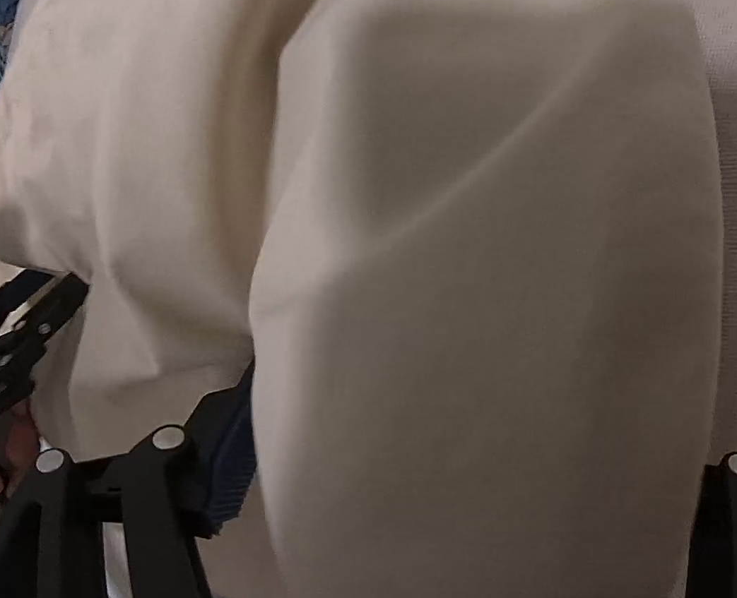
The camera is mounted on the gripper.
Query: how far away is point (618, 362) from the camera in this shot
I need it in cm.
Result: The depth is 6.1 centimeters.
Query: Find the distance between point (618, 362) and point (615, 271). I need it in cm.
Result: Roughly 1.5 centimeters in a straight line.
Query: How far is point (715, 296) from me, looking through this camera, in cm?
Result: That's 5.6 centimeters.
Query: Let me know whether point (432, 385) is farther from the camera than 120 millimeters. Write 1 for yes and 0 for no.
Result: 0
